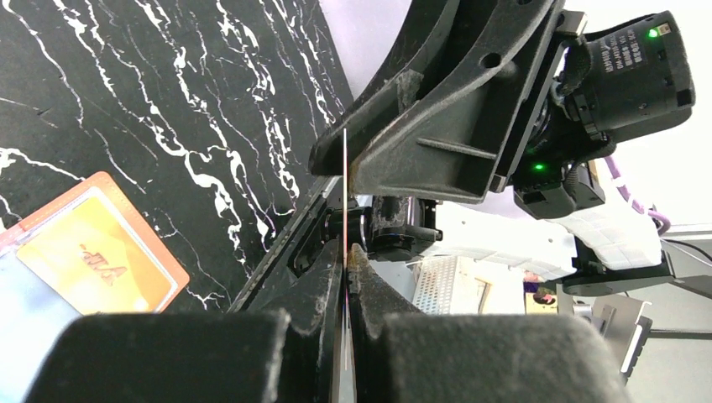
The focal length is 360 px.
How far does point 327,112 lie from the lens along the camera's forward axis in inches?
21.58

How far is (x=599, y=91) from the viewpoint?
0.696 ft

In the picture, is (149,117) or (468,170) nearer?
(468,170)

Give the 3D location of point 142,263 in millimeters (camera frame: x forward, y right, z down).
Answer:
(252, -145, 41)

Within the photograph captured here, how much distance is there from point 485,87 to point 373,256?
305 mm

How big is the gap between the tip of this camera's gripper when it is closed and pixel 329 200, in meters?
0.377

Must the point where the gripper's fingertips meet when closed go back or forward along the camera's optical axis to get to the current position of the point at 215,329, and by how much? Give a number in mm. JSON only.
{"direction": "back", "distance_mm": 117}

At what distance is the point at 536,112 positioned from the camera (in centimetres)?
18.0

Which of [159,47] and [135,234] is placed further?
[159,47]

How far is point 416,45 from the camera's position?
0.562 feet

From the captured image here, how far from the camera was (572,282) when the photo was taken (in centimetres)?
47.1

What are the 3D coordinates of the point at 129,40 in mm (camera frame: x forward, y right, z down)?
(272, -167, -125)

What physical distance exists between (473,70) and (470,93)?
12mm

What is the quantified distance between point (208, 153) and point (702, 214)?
2.707 ft

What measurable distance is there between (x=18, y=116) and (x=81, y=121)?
0.111 ft

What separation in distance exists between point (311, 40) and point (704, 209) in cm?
73.7

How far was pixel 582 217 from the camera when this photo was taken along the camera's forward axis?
1.149 feet

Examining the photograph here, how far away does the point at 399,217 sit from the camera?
42.2 centimetres

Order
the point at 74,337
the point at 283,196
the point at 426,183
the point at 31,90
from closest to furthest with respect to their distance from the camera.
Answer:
1. the point at 74,337
2. the point at 426,183
3. the point at 31,90
4. the point at 283,196

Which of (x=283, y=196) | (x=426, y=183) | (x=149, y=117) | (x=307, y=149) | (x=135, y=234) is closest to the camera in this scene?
(x=426, y=183)

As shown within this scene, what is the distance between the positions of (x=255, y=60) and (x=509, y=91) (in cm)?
32.2

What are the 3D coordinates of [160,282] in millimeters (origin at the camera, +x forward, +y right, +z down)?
(262, -137, 56)

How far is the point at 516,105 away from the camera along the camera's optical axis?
16.4cm

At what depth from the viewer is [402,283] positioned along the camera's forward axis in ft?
2.525

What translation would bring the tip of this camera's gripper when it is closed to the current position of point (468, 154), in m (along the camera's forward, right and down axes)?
(0.021, 0.058, -0.042)

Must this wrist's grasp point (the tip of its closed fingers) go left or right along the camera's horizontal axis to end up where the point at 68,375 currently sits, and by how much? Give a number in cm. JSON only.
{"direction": "left", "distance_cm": 2.1}
